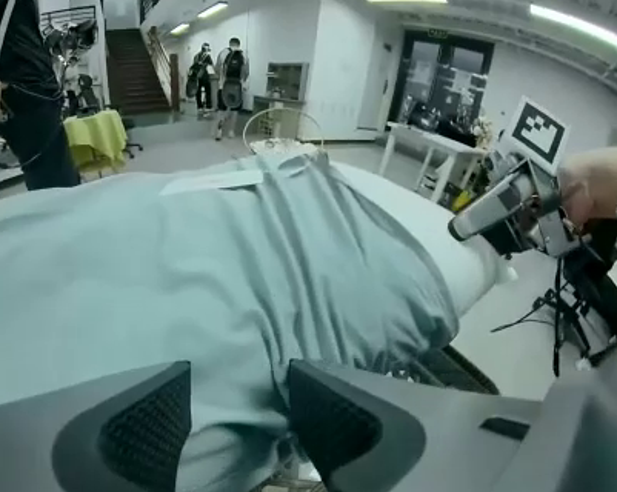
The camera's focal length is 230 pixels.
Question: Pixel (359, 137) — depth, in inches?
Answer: 187.3

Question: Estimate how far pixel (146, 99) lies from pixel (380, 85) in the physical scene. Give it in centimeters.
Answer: 516.3

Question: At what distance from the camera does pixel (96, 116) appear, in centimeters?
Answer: 105.4

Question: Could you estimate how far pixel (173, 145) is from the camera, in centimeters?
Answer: 286.2

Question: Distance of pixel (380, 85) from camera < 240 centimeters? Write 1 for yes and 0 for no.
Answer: 0

